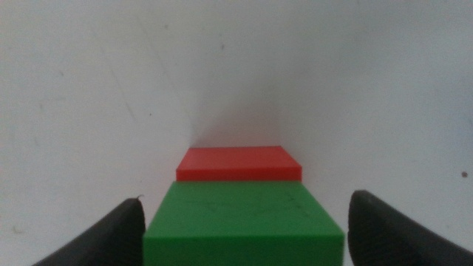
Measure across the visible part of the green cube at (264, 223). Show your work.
Actual size: about 6.0 cm
Edge pixels: (151, 223), (335, 223)
Apparent size = 335 - 151 = 184 px
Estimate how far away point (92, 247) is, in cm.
8.3
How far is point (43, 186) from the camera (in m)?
0.182
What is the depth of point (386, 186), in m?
0.186
